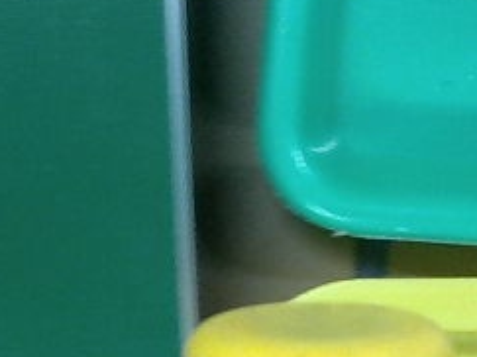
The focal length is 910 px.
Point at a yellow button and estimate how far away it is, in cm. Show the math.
Location: (267, 348)
Opposite edges: (185, 348), (450, 348)
Apparent span = 450 - 185 = 265 px
True span ≈ 3.8 cm
Depth = focal length × true span / apparent span = 910 × 3.8 / 265 = 13.0 cm
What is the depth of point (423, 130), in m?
0.260
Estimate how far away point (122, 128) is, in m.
0.197
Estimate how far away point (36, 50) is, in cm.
19.5
